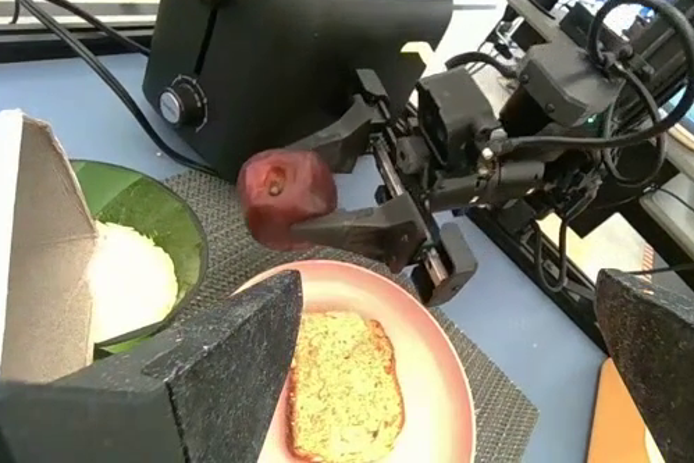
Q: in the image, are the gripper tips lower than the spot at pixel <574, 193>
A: Yes.
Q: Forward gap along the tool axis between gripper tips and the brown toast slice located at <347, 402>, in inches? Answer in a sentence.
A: For the fingertips to be even with the brown toast slice located at <347, 402>, the arm must advance 5.5 in.
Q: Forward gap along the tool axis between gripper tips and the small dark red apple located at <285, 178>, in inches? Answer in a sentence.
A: For the fingertips to be even with the small dark red apple located at <285, 178>, the arm must advance 6.5 in.
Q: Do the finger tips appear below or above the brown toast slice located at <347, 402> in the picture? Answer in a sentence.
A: In the picture, the finger tips are above the brown toast slice located at <347, 402>.
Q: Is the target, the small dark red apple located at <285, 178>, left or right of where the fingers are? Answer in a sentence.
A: To line up with the small dark red apple located at <285, 178>, the gripper must shift left.
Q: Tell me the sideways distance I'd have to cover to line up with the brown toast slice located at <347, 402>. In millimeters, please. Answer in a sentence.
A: Compared with the fingertips, the brown toast slice located at <347, 402> sits off to the side by 53 mm left.
